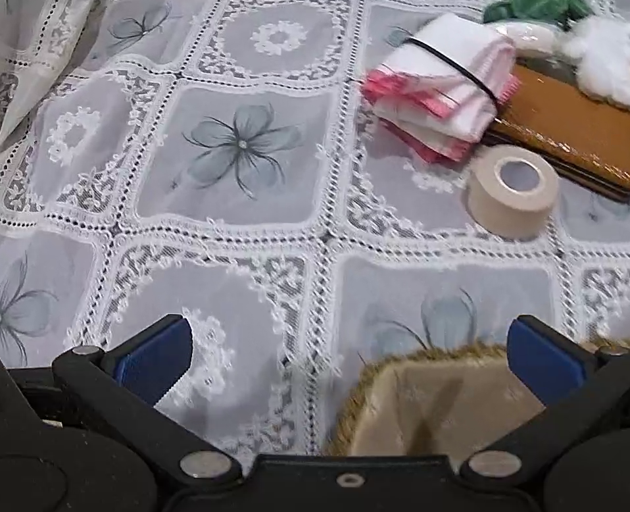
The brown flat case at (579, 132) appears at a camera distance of 26.1 cm.
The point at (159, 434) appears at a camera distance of 7.0 cm.
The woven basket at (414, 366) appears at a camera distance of 19.3 cm.
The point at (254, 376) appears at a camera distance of 21.6 cm.
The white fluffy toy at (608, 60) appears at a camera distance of 27.5 cm.
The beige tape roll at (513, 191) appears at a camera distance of 23.1 cm.
